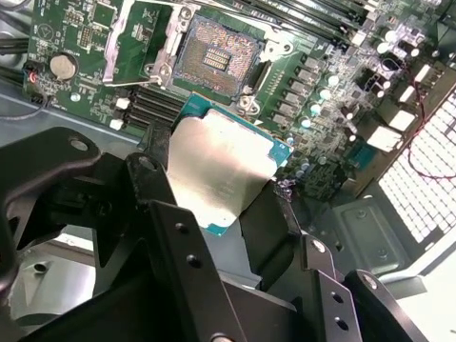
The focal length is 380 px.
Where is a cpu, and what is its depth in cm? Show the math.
Location: (219, 159)
Edges: (169, 141), (257, 194)
Apparent span = √((257 - 169)² + (194 - 141)²) = 103 px
Actual span ≈ 4.0 cm
Depth = focal length × actual span / apparent span = 380 × 4.0 / 103 = 14.8 cm
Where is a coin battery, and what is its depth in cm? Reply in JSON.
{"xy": [60, 65], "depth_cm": 30.1}
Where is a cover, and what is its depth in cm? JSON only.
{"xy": [139, 40], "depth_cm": 29.3}
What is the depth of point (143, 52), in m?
0.299
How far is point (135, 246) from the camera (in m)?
0.091
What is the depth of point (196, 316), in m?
0.066
